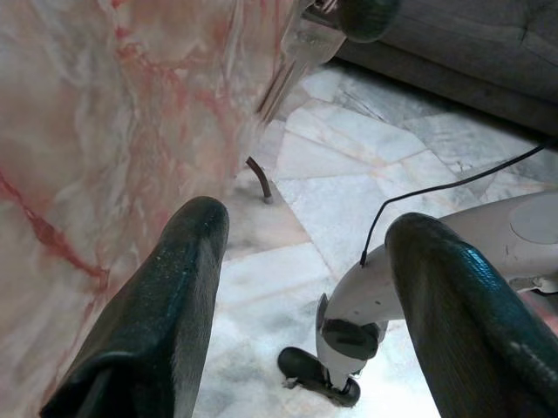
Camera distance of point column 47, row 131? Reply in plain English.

26.0 cm, roughly.

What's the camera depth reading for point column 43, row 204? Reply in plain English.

I'd estimate 27.7 cm.

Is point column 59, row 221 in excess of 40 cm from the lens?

no

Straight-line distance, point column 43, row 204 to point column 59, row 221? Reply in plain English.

That's roughly 2.8 cm.

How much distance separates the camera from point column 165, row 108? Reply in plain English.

It's 41.2 cm away.

